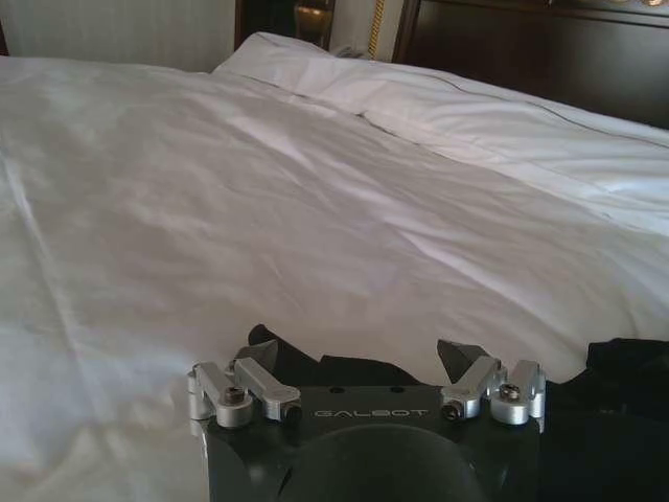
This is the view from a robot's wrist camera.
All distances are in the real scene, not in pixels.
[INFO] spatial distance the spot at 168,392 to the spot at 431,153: 0.787 m
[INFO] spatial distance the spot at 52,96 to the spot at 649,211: 1.059 m
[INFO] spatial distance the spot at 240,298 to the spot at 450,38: 1.897 m
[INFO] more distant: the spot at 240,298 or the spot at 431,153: the spot at 431,153
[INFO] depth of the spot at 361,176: 0.651 m
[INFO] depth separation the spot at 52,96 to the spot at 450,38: 1.101 m
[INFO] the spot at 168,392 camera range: 0.254 m
